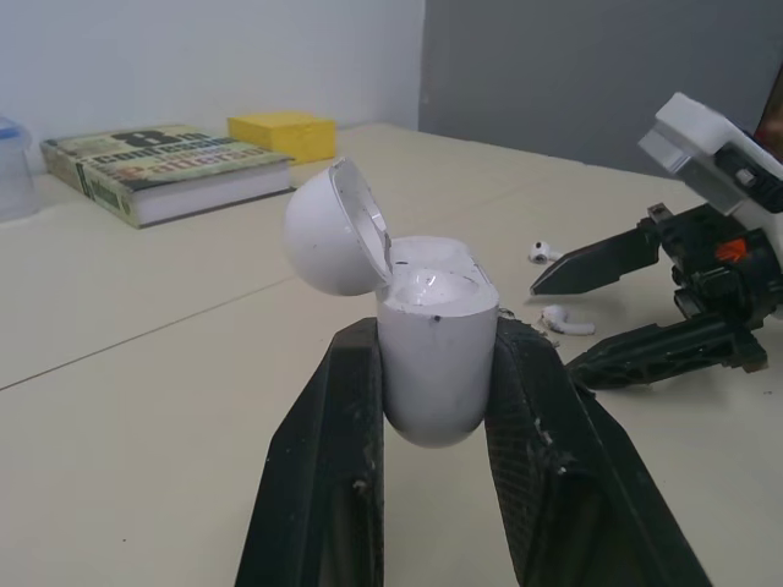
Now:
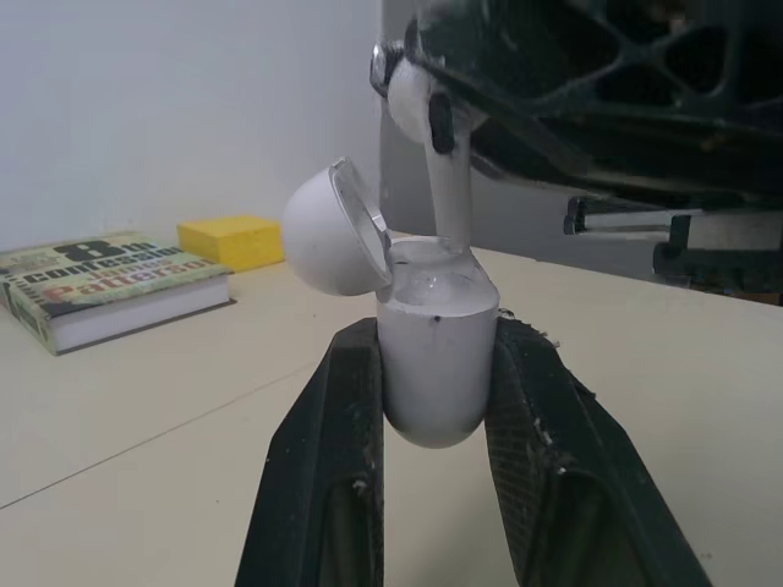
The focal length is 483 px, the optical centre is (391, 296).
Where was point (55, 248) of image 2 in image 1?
[112, 136]
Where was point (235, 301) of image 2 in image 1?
[293, 190]
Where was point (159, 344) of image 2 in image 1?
[230, 223]
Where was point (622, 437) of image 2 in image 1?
on the gripper
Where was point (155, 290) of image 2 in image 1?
[223, 172]
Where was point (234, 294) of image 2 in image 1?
[292, 182]
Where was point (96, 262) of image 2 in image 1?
[157, 148]
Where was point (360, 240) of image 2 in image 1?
moved
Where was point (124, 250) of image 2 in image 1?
[179, 138]
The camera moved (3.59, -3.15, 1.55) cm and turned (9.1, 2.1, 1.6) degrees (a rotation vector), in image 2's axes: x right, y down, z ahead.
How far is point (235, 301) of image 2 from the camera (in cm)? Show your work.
Same point in image 1: (293, 190)
Lens distortion: small
With the camera's turn undone = (293, 190) rotated by (-9.1, -2.1, -1.6) degrees = (275, 271)
Parallax in x = 275 - 235 = 40 px
Pixels from centre = 275 - 391 = -116 px
Depth = (focal length * move right - pixels from centre * move ahead) / parallax = (483 * 3.59 - (-116) * 1.55) / 40 = (1733.97 - (-179.8)) / 40 = 1913.77 / 40 = 47.8 cm
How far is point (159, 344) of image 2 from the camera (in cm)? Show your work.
Same point in image 1: (230, 223)
Lens distortion: small
With the camera's turn undone = (230, 223) rotated by (-9.1, -2.1, -1.6) degrees = (211, 305)
Parallax in x = 211 - 159 = 52 px
Pixels from centre = 211 - 391 = -180 px
Depth = (focal length * move right - pixels from centre * move ahead) / parallax = (483 * 3.59 - (-180) * 1.55) / 52 = (1733.97 - (-279)) / 52 = 2012.97 / 52 = 38.7 cm
